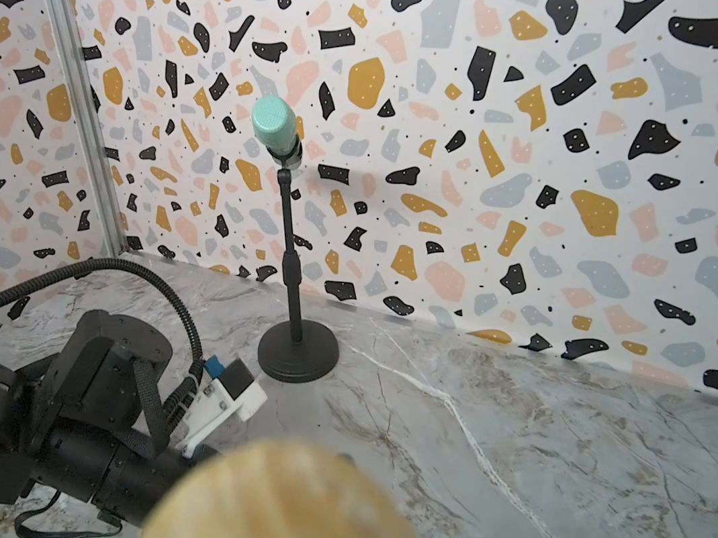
dist the point at (x=390, y=317) to the microphone stand seen at (x=295, y=354)? ~18.9 cm.
distance camera the microphone stand seen at (x=295, y=354) ~63.1 cm.
depth check: the point at (x=88, y=91) vs the point at (x=712, y=369), which is farther The point at (x=88, y=91).
From this vantage point, how far off is the point at (x=390, y=317)? ~75.7 cm.
100 cm: is the point at (x=661, y=245) farther than that from the camera? Nope.
